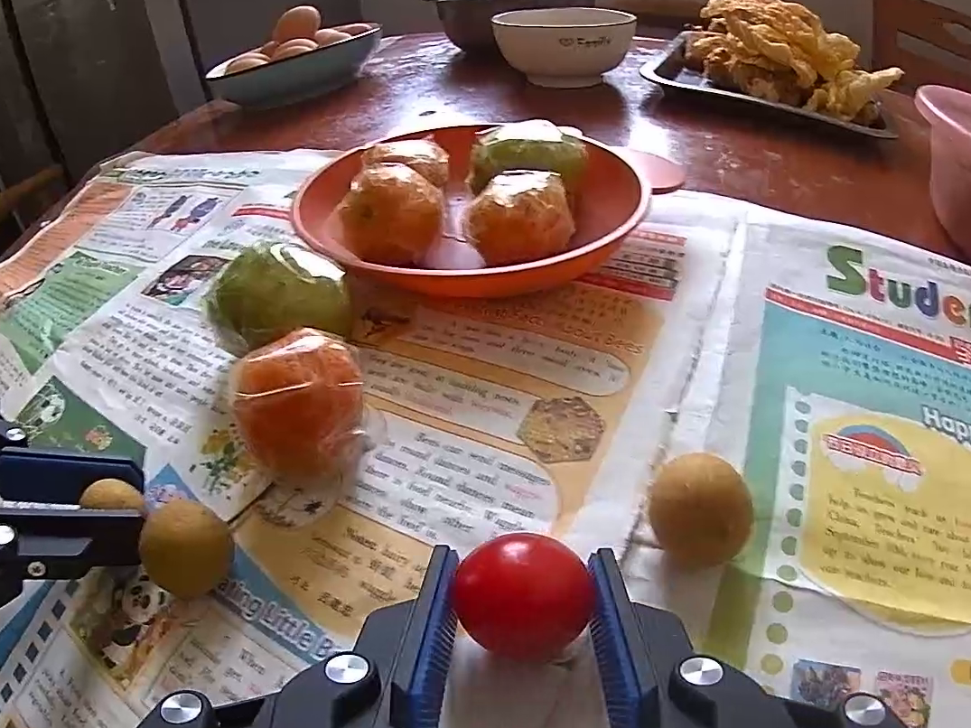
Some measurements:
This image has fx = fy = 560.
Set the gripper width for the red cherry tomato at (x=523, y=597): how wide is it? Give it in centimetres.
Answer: 2.8cm
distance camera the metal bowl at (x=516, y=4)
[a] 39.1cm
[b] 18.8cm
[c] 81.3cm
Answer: [a]
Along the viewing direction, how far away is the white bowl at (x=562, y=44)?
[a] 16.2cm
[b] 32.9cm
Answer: [b]
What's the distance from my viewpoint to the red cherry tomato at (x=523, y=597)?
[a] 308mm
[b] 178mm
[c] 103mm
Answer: [c]
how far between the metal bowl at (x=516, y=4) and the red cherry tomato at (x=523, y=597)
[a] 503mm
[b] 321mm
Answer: [a]
